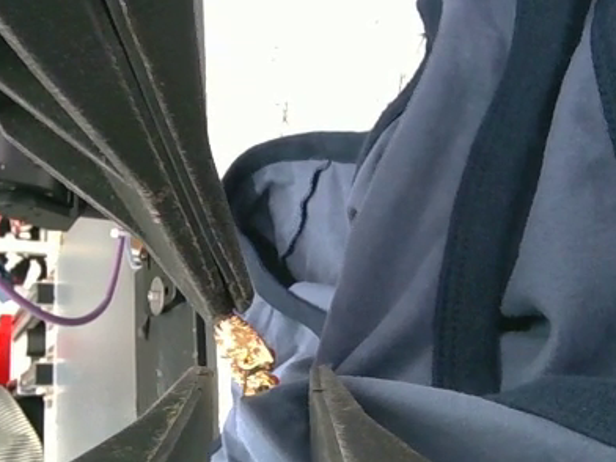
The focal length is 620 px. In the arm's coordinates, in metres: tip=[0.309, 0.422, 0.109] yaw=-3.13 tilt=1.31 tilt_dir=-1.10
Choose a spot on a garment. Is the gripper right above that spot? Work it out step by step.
Garment: at (509, 264)
Going straight down, the gripper lands at: (260, 380)
Offset right in the picture: about 0.028 m
Offset up in the picture: about 0.030 m
Picture right, in the arm's axes = (cos(yaw), sin(yaw)) = (cos(-3.13), sin(-3.13)) = (-1.000, -0.012)
Picture up, in the arm's axes = (-sin(yaw), cos(yaw)) = (0.012, -1.000)
Move = offset right * picture right + offset up * picture up = 0.028 * (-1.000, -0.012) + 0.030 * (0.012, -1.000) = (-0.028, -0.030) m
Target = tip + move = (0.309, 0.422) + (-0.028, -0.030) = (0.281, 0.392) m
Distance to move = sqrt((-0.028)^2 + (-0.030)^2) = 0.041 m
Lined up (within 0.02 m)? 0.041 >= 0.02, so no
